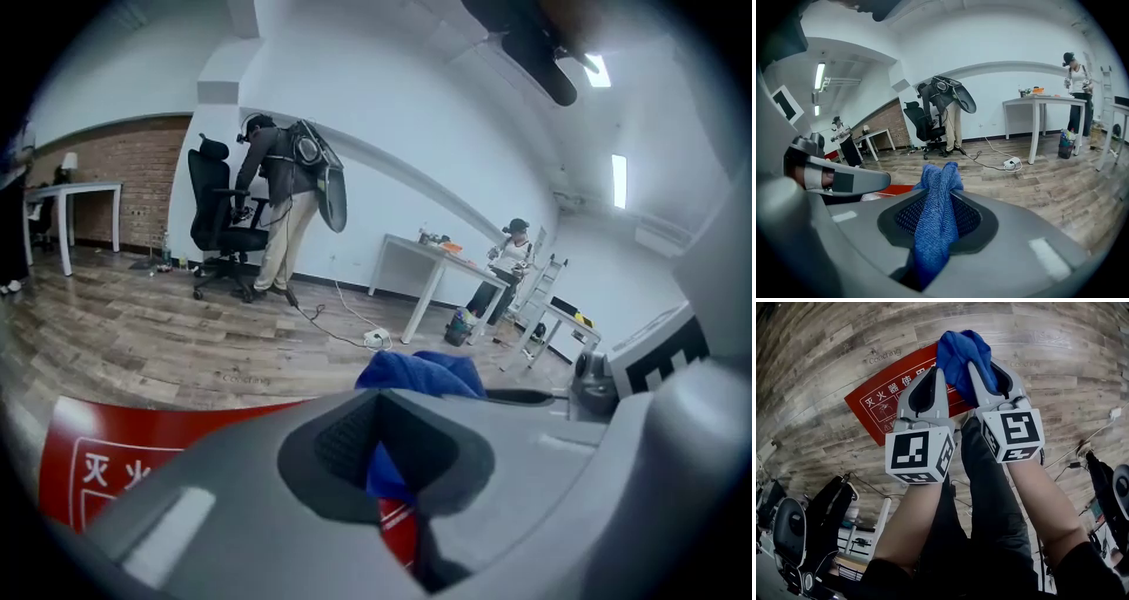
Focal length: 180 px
How far back from the lens is the white desk at (430, 252)? In m, please. Number only.

1.19

Does the camera see the spot at (333, 244) from a shorter distance than the power strip at (376, 340)? Yes or no?

no

From where this photo was taken, how far away is the spot at (491, 167)? In m, please. Number only.

1.71

How far into the scene is the spot at (338, 247), counting from the camera? In m, please. Number only.

1.74

Say the depth of the spot at (404, 293). In m, please. Number only.

2.30

distance camera the spot at (487, 244)
In m, please. Number only.

2.43

